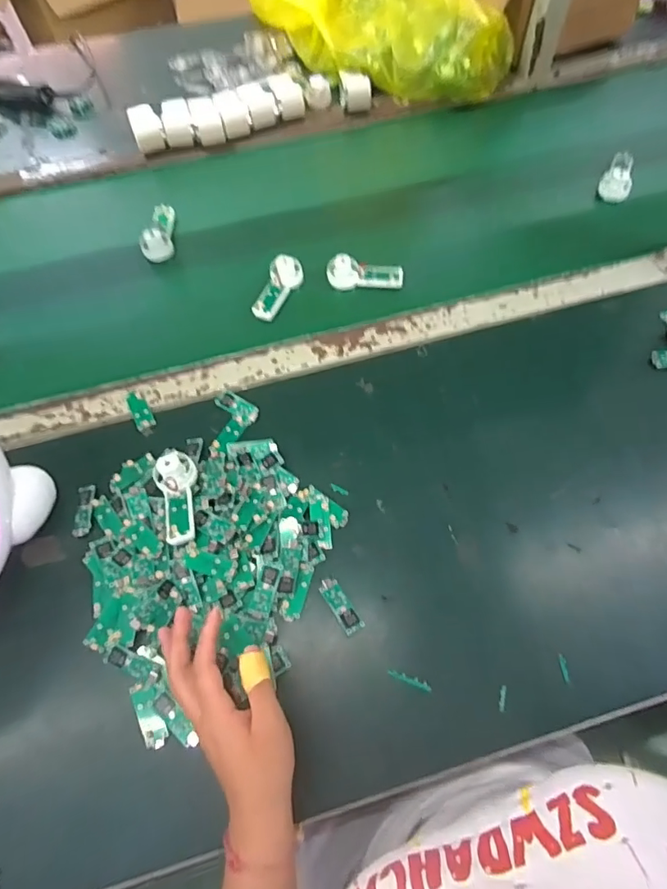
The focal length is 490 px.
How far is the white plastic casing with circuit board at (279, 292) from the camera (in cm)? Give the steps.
Edges: (294, 257), (264, 322)
True size ≈ 8.9 cm
Size in pixels = √((294 - 264)² + (322 - 257)²) = 72 px
Depth = focal length × true size / size in pixels = 490 × 8.9 / 72 = 60.6 cm
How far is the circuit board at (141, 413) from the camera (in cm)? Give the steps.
Edges: (130, 392), (150, 432)
True size ≈ 5.0 cm
Size in pixels = √((150 - 130)² + (432 - 392)²) = 45 px
Depth = focal length × true size / size in pixels = 490 × 5.0 / 45 = 54.4 cm
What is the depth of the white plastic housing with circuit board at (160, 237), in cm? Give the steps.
Edges: (160, 204), (156, 264)
True size ≈ 8.3 cm
Size in pixels = √((160 - 156)² + (264 - 204)²) = 60 px
Depth = focal length × true size / size in pixels = 490 × 8.3 / 60 = 67.8 cm
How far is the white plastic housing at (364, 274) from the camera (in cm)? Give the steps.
Edges: (326, 272), (403, 272)
True size ≈ 9.9 cm
Size in pixels = 403 - 326 = 77 px
Depth = focal length × true size / size in pixels = 490 × 9.9 / 77 = 63.0 cm
